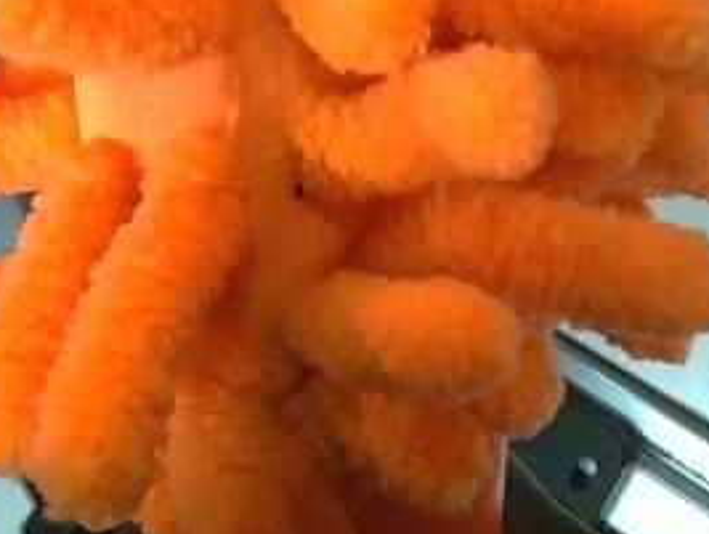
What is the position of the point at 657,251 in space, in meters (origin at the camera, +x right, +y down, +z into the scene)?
(0.023, -0.001, 0.080)

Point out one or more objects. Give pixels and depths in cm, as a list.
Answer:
- fluff [309, 67]: 7.5 cm

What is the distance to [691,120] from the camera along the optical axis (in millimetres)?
91

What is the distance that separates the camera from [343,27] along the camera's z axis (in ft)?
0.230

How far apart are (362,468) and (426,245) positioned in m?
0.018

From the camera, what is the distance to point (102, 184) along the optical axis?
0.252 feet

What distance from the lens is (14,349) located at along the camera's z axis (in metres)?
0.073

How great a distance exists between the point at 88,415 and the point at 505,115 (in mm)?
33

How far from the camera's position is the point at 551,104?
7.1 centimetres

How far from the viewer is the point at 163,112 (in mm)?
76

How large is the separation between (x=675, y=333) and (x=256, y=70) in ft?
0.126

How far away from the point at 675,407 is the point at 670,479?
0.022m

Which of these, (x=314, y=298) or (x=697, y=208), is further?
(x=697, y=208)

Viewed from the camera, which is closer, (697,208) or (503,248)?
(503,248)

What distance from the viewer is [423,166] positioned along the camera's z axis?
0.073 metres

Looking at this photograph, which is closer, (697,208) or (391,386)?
(391,386)

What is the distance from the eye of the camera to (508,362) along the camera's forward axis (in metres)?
0.076

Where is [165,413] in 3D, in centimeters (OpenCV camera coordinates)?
(-1.3, 1.0, 7.1)
